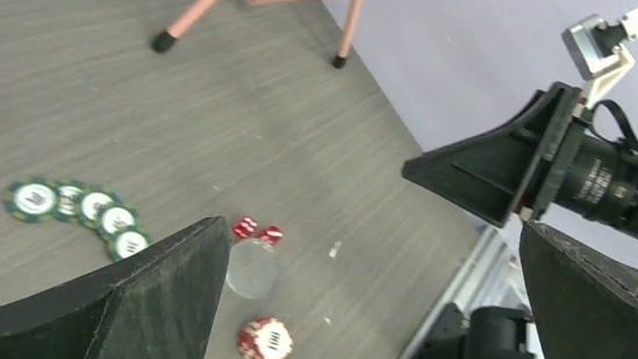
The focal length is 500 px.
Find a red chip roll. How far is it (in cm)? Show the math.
Location: (263, 337)
Endpoints: (238, 340), (292, 340)
Apparent size = 292 - 238 = 54 px
Physical size ≈ 5.1 cm
Distance from the camera = focal length · physical size / apparent size = 500 · 5.1 / 54 = 47.2 cm
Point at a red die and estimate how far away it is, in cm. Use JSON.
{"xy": [245, 224], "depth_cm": 53.7}
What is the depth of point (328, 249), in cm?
61.7
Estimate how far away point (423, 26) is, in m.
0.777
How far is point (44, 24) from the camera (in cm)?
49.0
